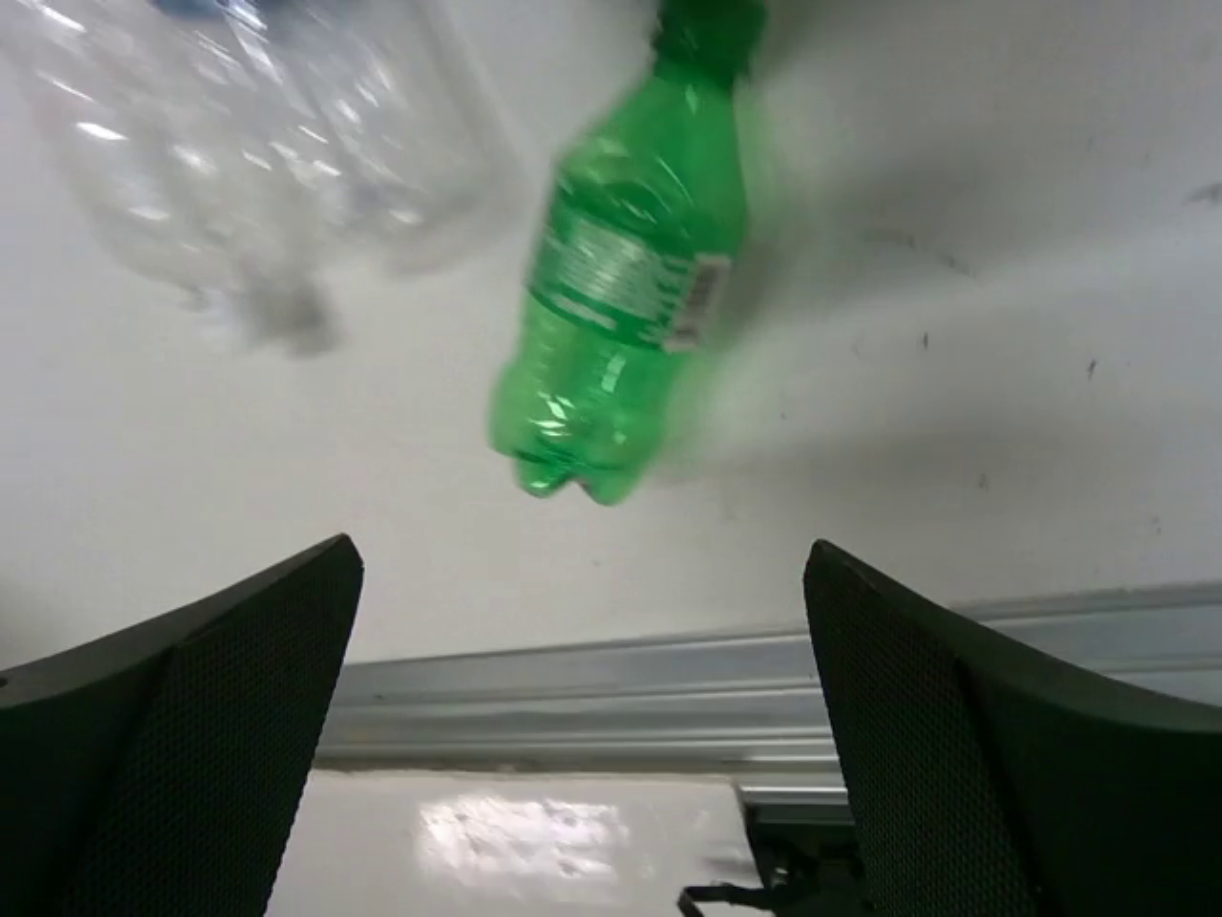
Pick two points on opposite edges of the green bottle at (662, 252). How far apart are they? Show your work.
Real size ≈ 5.6 cm
Endpoints: (546, 216), (728, 273)
Size in the image = sqrt((728 - 546)^2 + (273 - 216)^2) = 191 px
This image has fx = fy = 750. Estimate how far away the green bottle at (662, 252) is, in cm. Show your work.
Depth = focal length * real size / size in the image = 750 * 5.6 / 191 = 22.0 cm
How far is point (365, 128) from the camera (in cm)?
27.6
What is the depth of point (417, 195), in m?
0.281
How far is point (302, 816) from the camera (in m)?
0.479
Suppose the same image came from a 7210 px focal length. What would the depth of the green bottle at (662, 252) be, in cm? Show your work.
Depth = focal length * real size / size in the image = 7210 * 5.6 / 191 = 211.4 cm
